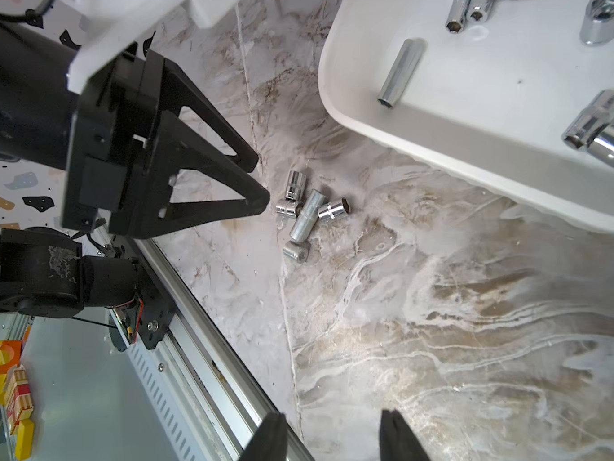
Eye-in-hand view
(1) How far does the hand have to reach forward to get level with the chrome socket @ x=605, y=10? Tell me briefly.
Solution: Roughly 6.2 inches.
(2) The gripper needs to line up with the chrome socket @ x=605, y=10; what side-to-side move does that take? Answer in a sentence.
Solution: My estimate is 6.2 inches right.
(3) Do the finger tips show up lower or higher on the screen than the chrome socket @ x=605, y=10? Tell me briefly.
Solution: The finger tips are lower in the camera image.
